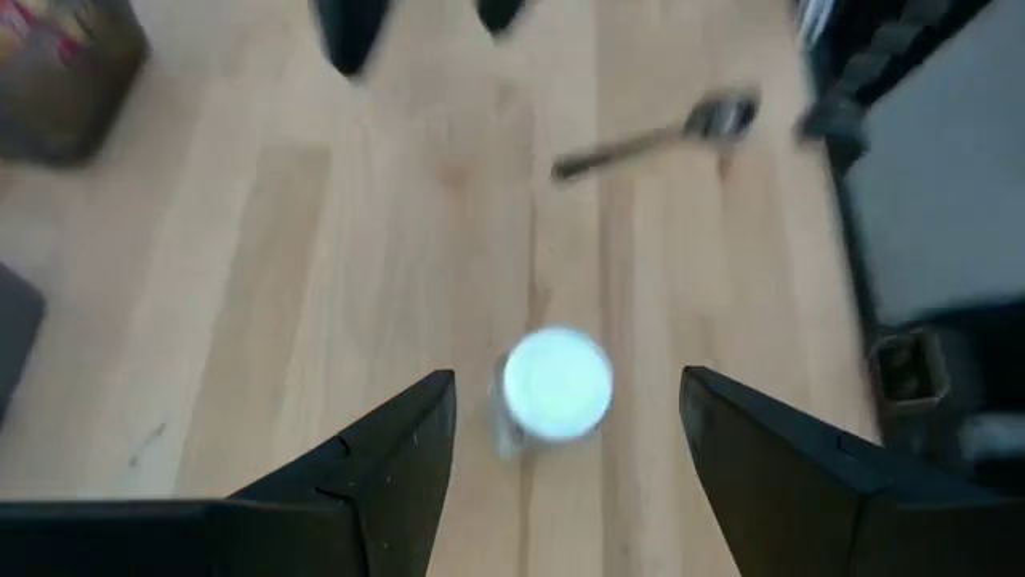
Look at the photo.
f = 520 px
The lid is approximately 45 millimeters in width.
